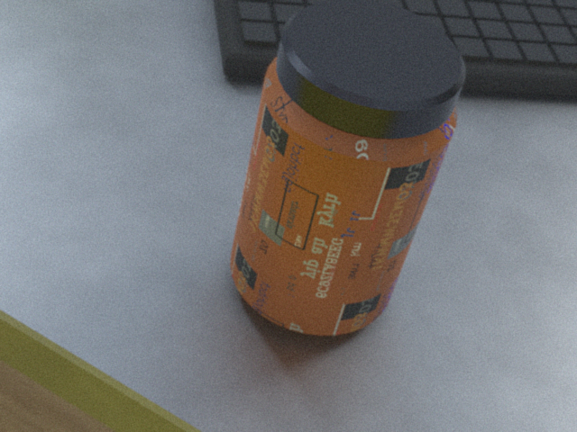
- is the jar at column 343, row 162 further away than 0.64 m from cam
- No.
- is point column 345, row 87 further away than 0.71 m from cam
- No.
- is point column 291, row 284 further away than 0.2 m from cam
- Yes.
